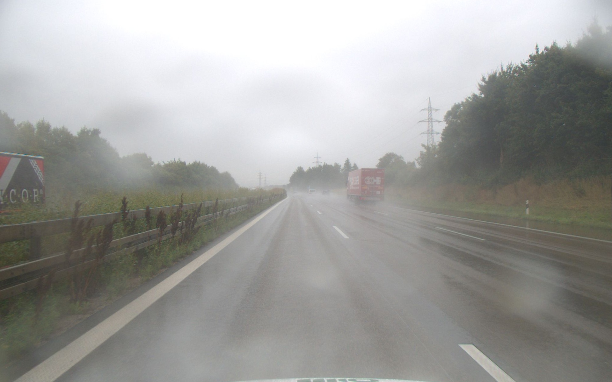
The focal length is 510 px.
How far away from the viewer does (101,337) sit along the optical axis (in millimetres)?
5426

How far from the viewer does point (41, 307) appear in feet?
20.6

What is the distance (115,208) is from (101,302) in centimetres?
392

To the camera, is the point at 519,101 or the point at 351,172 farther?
the point at 351,172

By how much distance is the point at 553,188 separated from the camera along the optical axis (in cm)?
3675

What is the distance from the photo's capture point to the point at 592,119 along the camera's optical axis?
33.5m

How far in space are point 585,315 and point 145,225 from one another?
8594 mm

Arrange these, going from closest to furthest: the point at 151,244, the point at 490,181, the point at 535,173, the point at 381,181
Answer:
the point at 151,244 → the point at 535,173 → the point at 490,181 → the point at 381,181

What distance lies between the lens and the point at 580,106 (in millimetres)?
33361

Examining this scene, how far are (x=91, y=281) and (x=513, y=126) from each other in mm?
49887

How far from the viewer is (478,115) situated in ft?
177

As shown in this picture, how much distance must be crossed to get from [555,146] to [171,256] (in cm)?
3811

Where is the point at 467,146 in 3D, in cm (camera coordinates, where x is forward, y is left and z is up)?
(5997, -1817, 460)

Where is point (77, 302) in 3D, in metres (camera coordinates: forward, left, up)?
(6.72, 3.05, -1.42)

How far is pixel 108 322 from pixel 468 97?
179 feet

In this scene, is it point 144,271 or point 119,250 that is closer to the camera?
point 119,250

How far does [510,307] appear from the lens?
6983 mm

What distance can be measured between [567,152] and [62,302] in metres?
42.0

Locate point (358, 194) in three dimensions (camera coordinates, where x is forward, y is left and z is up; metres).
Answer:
(56.55, -5.25, -0.64)

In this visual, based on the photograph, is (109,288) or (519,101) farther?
(519,101)

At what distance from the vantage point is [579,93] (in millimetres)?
35112

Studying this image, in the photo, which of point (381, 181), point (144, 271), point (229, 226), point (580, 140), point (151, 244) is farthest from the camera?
point (381, 181)

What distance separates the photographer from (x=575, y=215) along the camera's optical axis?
3012 centimetres
